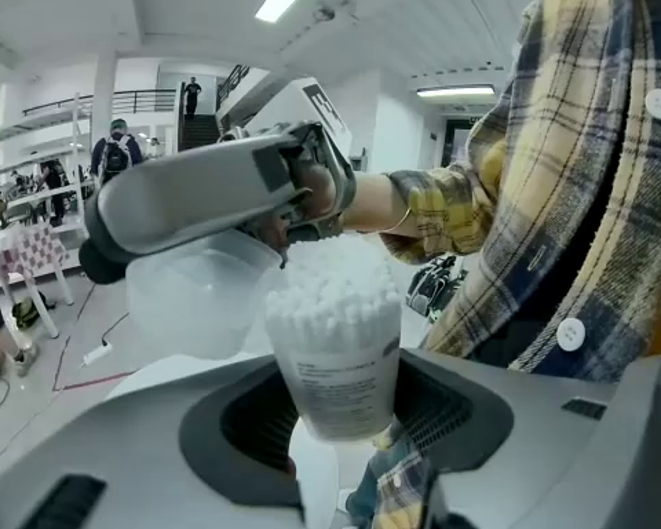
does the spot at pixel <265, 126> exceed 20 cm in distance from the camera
no
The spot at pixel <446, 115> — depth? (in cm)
349.7 cm
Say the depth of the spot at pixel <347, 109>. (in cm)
303.2 cm
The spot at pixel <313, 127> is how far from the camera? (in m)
0.111 m
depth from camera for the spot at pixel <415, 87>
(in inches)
105.1 in
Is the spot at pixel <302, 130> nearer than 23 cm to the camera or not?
yes
